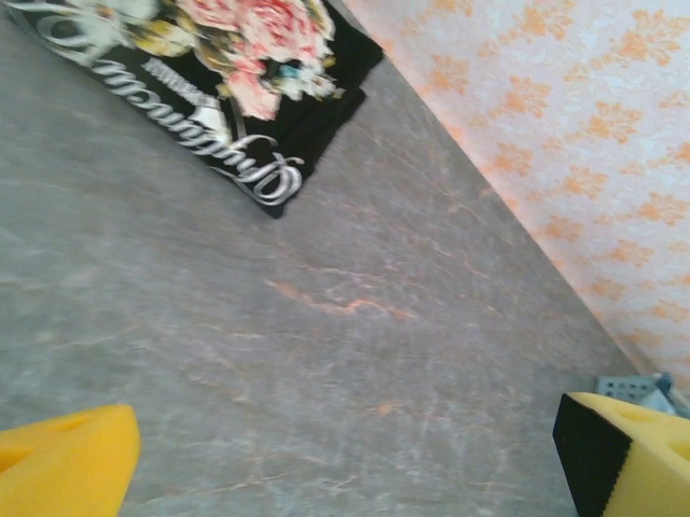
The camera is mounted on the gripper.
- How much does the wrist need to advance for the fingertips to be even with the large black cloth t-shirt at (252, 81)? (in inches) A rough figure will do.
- 12 inches
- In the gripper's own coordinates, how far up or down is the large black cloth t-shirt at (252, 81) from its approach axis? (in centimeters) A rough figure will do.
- up: 5 centimeters
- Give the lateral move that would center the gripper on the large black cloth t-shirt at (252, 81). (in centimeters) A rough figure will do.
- left: 8 centimeters
